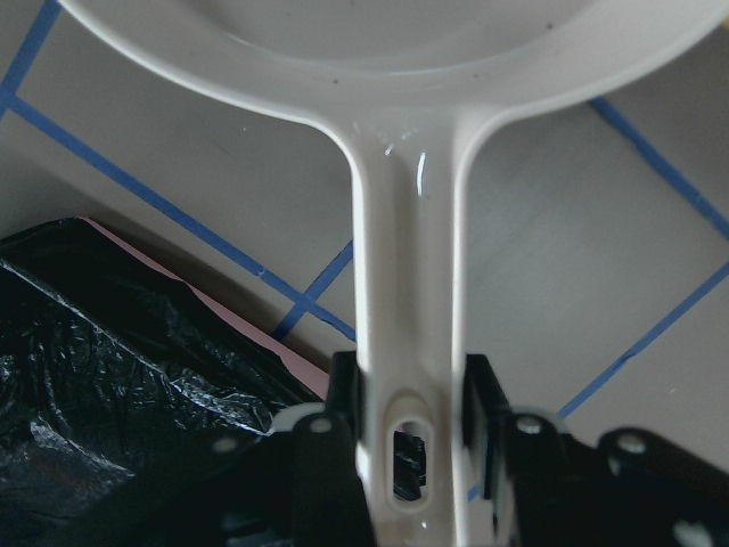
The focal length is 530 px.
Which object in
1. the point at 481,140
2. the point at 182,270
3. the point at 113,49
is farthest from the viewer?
the point at 182,270

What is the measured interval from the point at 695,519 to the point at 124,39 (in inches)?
6.38

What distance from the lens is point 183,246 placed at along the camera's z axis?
0.368m

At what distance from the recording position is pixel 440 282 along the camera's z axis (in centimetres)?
14.3

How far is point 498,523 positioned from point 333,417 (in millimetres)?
39

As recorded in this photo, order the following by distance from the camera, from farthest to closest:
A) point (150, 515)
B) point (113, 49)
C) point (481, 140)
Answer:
point (113, 49)
point (481, 140)
point (150, 515)

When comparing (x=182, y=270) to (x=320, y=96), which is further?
(x=182, y=270)

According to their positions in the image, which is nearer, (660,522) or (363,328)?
(660,522)

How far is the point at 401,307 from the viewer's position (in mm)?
147

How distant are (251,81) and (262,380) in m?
0.240

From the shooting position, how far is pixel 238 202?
36.0 cm

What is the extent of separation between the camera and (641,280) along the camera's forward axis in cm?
39.5

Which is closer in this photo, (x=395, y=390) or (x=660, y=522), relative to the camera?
(x=660, y=522)

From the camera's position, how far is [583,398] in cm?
42.3

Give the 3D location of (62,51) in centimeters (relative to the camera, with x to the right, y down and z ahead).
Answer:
(-19.0, -13.6, 32.4)

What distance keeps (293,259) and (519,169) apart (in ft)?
0.557

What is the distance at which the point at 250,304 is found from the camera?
0.383m

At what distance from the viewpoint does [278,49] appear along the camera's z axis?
17.4 cm

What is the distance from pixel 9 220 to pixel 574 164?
38.7cm

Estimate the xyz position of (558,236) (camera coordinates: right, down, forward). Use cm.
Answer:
(13.6, -2.6, 38.0)

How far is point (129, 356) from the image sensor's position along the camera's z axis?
0.343 metres

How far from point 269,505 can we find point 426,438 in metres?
0.058

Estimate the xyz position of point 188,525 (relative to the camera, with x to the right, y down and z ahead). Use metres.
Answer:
(-0.031, 0.043, 0.089)
